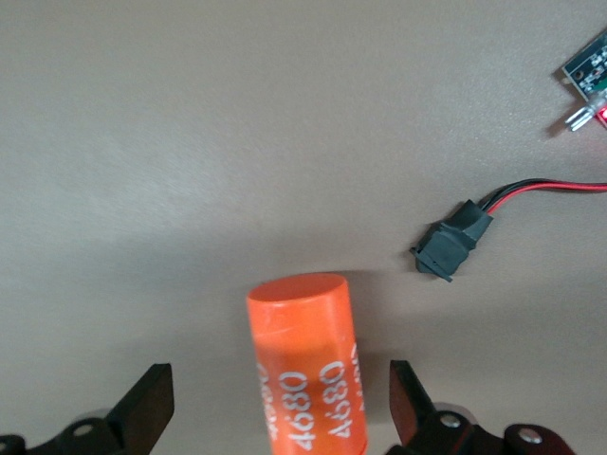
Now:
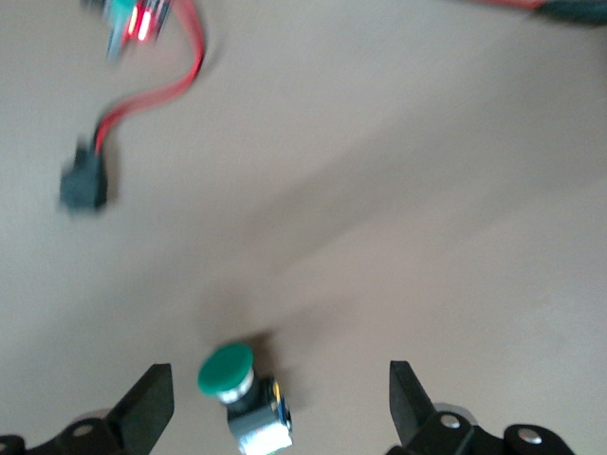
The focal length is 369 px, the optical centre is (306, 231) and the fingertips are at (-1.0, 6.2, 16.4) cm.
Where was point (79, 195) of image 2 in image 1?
[443, 252]
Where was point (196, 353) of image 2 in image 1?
out of view
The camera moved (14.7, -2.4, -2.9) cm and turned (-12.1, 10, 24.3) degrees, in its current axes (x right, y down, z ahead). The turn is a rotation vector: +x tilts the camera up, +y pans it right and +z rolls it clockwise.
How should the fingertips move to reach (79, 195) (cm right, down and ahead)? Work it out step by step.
Match in image 1: (443, 252)
Lens distortion: small
Without the rotation = (443, 252) rotated by (12.1, -10, -24.3) degrees = (358, 132)
Disparity in x = 358 - 79 = 279 px
Pixels from centre = 358 - 306 = 52 px
Depth = (focal length × move right - pixels from centre × move ahead) / disparity = (369 × 14.7 - 52 × (-2.9)) / 279 = (5424.3 - (-150.8)) / 279 = 5575.1 / 279 = 20.0 cm
Right of the camera ≈ -12.5 cm
Down from the camera ≈ -2.0 cm
Offset = (right, down, depth) - fingertips = (-12.5, -2.0, 20.0) - (-1.0, 6.2, 16.4) = (-11.5, -8.2, 3.6) cm
Would the fingertips close on that exact spot? no
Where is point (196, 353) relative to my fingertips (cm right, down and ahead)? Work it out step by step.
Match in image 1: out of view, so can't triangulate
Depth by eye ≈ 25.2 cm
Right of the camera = (x - centre x) × depth / focal length = (196 - 306) × 25.2 / 369 = -7.5 cm
Down from the camera = (y - centre y) × depth / focal length = (353 - 231) × 25.2 / 369 = 8.3 cm
Offset = (right, down, depth) - fingertips = (-7.5, 8.3, 25.2) - (-1.0, 6.2, 16.4) = (-6.5, 2.1, 8.8) cm
Would the fingertips close on that exact spot? no
